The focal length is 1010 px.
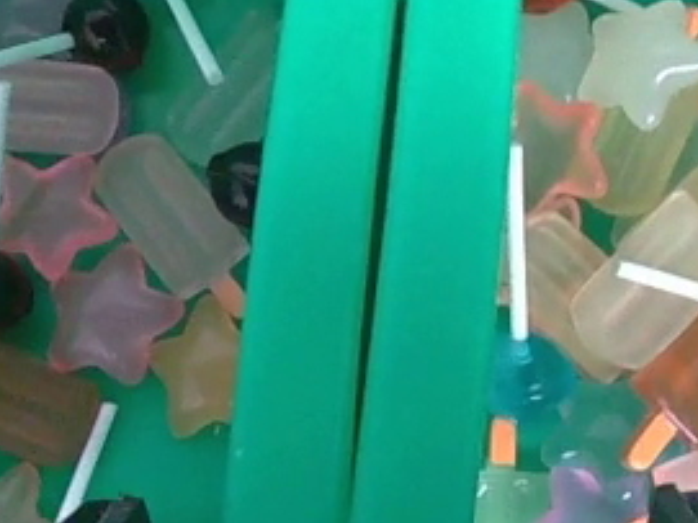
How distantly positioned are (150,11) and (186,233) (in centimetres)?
3.8

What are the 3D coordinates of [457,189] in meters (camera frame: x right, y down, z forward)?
(0.010, -0.006, 0.088)

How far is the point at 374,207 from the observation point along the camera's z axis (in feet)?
0.297

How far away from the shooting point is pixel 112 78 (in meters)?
0.164

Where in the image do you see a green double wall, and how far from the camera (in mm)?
[387, 76], 91 mm

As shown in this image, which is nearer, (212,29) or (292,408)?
(292,408)

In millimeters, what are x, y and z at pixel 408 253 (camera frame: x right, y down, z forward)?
(5, -1, 88)

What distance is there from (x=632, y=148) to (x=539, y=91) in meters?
0.017

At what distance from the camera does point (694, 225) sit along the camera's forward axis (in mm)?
148

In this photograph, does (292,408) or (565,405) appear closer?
(292,408)

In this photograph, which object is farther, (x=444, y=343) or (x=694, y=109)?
(x=694, y=109)

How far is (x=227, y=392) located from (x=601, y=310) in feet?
0.194

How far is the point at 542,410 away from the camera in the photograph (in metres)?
0.151

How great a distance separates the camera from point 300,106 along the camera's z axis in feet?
0.298

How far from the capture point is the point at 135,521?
0.087 m

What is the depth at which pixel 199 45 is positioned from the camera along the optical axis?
0.163 meters

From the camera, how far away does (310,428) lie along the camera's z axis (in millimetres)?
87
